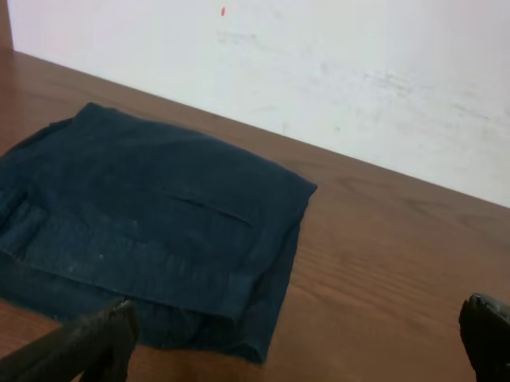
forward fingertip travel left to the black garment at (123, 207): 6.9 in.
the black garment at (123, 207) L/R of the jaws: Left.
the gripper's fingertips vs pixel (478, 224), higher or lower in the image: Lower.
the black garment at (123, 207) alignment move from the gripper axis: Left by 5.7 in; down by 2.5 in.
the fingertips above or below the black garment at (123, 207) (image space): Below.
